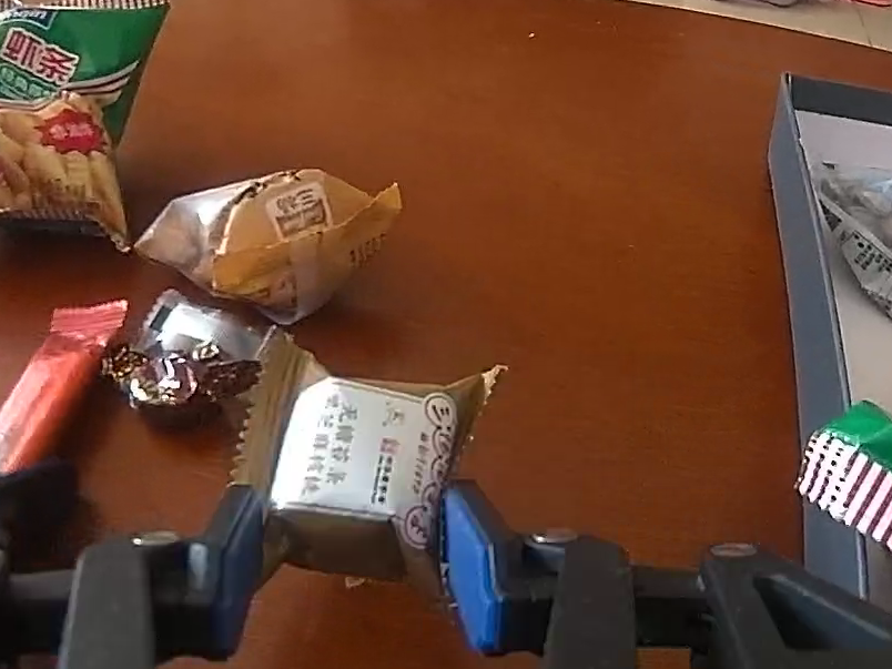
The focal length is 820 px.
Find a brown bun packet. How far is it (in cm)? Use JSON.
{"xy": [348, 463], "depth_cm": 13.6}
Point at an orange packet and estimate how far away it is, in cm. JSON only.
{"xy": [59, 373], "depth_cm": 24.4}
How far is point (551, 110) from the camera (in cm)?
35.7
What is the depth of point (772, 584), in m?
0.078
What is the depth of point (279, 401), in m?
0.156
